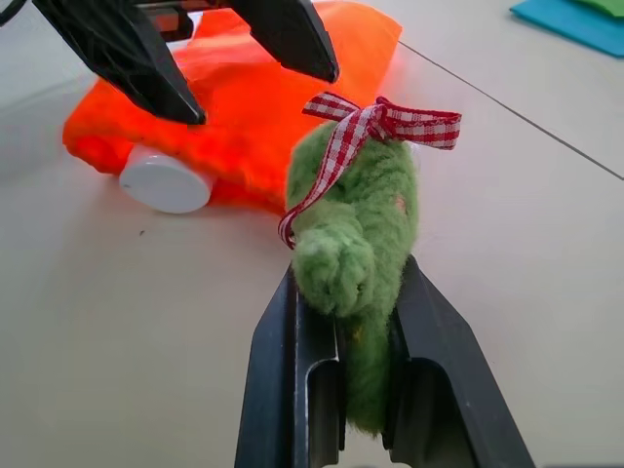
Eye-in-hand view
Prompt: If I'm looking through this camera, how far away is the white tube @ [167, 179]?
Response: The camera is separated from the white tube @ [167, 179] by 7.0 inches.

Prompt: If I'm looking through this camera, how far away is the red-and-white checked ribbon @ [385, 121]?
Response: The camera is separated from the red-and-white checked ribbon @ [385, 121] by 3.5 inches.

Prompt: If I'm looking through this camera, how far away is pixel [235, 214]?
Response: The camera is separated from pixel [235, 214] by 7.4 inches.

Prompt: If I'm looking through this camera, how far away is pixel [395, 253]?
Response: The camera is separated from pixel [395, 253] by 2.8 inches.

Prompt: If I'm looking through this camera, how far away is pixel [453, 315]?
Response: The camera is separated from pixel [453, 315] by 2.6 inches.

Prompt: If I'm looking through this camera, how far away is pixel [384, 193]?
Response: The camera is separated from pixel [384, 193] by 3.2 inches.

